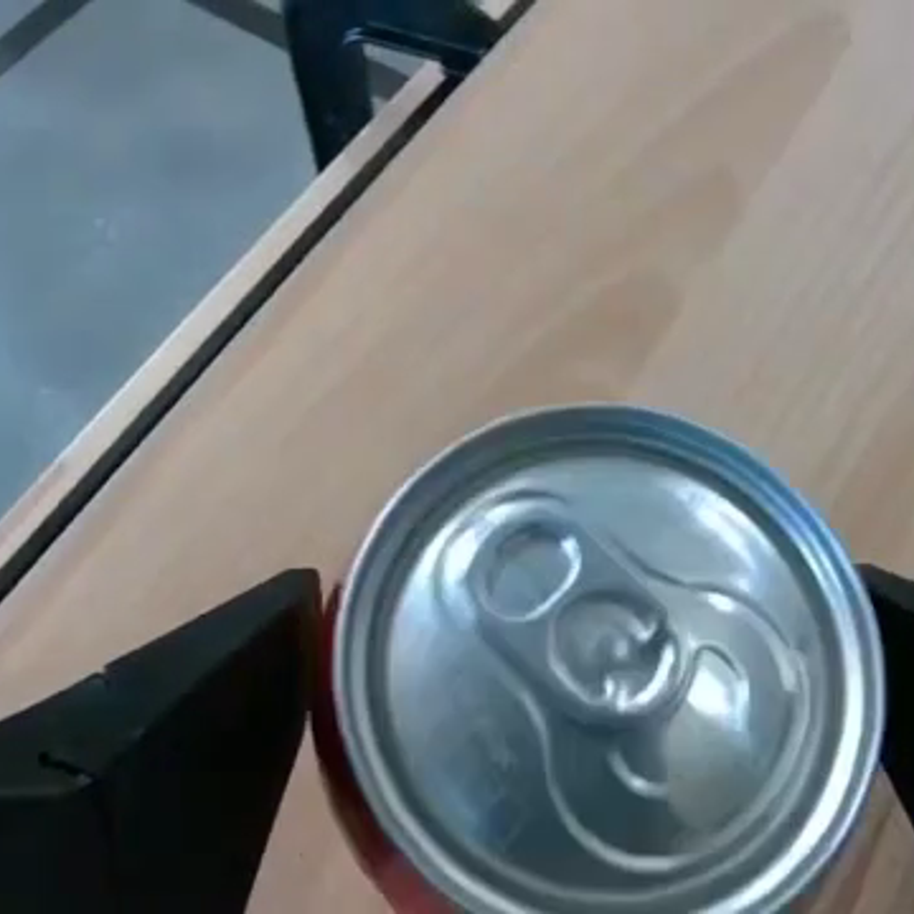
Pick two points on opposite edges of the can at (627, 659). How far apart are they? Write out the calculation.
Real size: about 5.6 cm
Edge pixels: (332, 656), (883, 662)
Size in the image = sqrt((883 - 332)^2 + (662 - 656)^2) = 551 px
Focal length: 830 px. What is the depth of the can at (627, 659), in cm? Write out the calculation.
Distance = focal length * real size / size in the image = 830 * 5.6 / 551 = 8.4 cm
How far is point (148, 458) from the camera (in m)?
0.22
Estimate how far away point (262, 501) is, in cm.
21.7
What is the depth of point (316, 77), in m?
0.33
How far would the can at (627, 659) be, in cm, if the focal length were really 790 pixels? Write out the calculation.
Distance = focal length * real size / size in the image = 790 * 5.6 / 551 = 8.0 cm
